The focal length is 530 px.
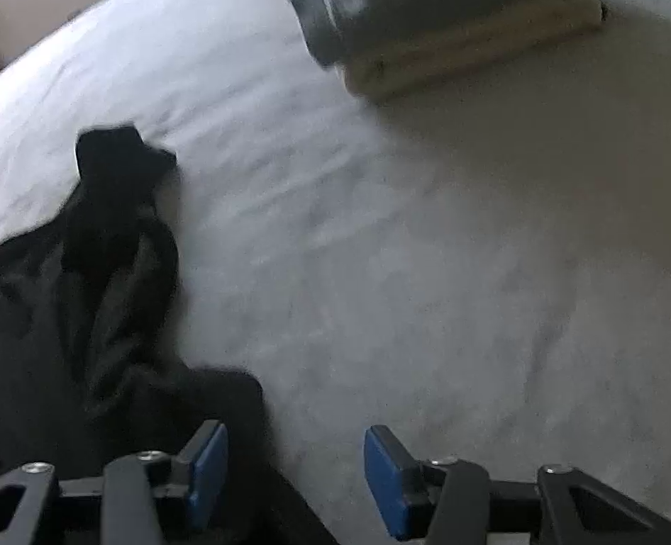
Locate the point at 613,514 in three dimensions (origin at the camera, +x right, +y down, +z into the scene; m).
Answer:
(0.047, 0.039, 0.071)

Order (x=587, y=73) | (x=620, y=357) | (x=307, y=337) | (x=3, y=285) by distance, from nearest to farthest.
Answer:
(x=620, y=357) < (x=307, y=337) < (x=587, y=73) < (x=3, y=285)

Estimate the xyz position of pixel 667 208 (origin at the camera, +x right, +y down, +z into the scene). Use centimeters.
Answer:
(15.4, -3.2, 20.8)

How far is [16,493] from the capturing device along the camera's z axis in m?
0.07

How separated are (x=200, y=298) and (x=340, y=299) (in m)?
0.09

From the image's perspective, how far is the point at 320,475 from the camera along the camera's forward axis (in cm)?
19.3

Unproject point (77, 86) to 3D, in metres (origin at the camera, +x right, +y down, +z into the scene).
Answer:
(-0.394, -0.299, 0.716)

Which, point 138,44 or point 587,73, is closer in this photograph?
point 587,73

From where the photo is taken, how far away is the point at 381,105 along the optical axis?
1.127 ft

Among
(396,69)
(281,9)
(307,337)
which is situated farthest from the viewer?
(281,9)

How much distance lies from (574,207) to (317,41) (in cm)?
18.4

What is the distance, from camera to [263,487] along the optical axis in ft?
0.56

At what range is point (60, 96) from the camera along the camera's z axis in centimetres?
73.0

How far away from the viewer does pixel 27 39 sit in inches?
82.12

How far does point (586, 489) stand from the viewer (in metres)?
0.08

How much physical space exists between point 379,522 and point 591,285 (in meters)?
0.13

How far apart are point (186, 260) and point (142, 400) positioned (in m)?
0.13

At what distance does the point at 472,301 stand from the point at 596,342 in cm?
5.7

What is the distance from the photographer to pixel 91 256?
0.33 metres

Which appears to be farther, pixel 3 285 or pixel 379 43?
pixel 3 285

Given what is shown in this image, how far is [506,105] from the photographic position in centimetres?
29.6

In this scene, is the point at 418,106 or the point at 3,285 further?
the point at 3,285

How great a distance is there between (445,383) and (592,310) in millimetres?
67
